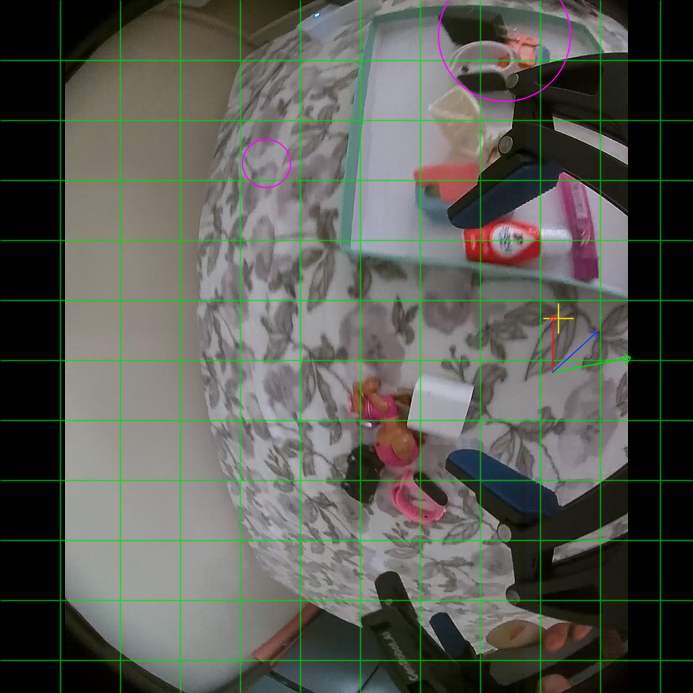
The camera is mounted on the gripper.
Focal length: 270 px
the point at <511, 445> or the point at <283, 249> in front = point at <511, 445>
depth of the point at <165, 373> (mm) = 339
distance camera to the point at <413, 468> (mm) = 232
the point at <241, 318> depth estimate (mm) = 298
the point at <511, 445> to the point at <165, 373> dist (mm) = 479
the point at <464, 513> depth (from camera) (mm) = 217
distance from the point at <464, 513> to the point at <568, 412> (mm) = 144
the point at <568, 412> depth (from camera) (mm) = 162
